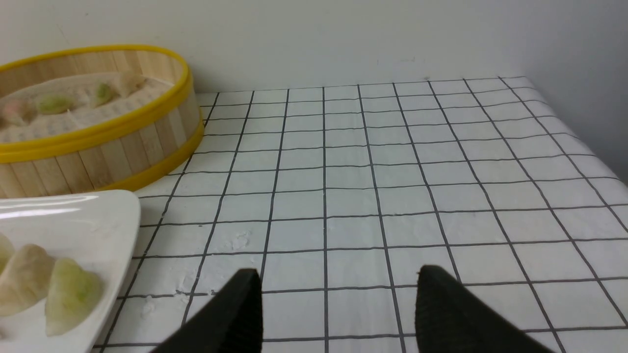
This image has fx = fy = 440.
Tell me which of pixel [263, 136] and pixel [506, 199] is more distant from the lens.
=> pixel [263, 136]
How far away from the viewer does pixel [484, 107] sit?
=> 51.7 cm
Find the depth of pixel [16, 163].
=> 34.8 cm
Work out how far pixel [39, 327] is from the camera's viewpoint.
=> 27.8 cm
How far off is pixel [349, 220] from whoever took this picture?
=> 35.8 cm
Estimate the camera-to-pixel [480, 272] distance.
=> 30.8 cm
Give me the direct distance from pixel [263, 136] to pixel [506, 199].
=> 25.0 cm
